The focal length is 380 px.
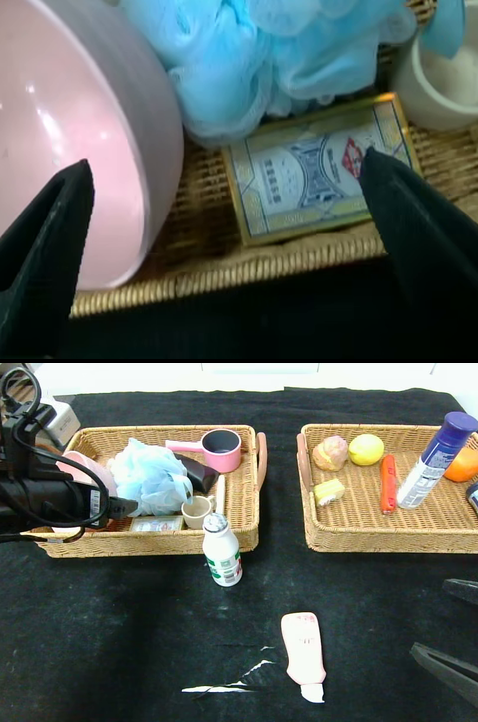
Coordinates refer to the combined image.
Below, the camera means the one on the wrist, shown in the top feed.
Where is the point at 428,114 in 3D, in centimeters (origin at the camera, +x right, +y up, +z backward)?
(9.5, 3.3, -20.3)

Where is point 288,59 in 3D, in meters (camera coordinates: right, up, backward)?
(0.020, 0.050, -0.163)

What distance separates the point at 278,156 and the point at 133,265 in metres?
0.096

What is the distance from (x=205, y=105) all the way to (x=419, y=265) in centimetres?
10.9

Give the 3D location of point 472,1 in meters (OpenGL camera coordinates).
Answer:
(0.110, 0.084, -0.193)

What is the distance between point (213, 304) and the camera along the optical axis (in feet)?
0.738

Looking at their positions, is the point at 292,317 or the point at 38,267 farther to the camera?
the point at 292,317

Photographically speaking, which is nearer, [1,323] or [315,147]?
[1,323]

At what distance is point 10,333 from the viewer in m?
0.061

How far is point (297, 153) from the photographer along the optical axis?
0.206m

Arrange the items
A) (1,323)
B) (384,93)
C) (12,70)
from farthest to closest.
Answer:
(384,93), (12,70), (1,323)

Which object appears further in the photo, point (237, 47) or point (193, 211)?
point (193, 211)

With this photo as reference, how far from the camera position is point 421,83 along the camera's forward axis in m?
0.189

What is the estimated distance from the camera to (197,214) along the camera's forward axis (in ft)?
0.736

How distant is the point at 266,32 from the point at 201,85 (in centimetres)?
3.5

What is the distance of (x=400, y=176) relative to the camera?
0.357ft

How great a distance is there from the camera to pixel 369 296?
22.4cm

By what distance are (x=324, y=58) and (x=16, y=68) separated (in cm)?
14.9

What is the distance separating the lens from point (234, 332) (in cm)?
22.3

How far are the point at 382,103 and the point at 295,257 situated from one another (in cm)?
9.9

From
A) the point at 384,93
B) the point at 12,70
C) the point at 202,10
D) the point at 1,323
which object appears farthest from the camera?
the point at 384,93

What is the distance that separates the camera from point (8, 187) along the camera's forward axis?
188 millimetres

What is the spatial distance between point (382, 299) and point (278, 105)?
0.410ft
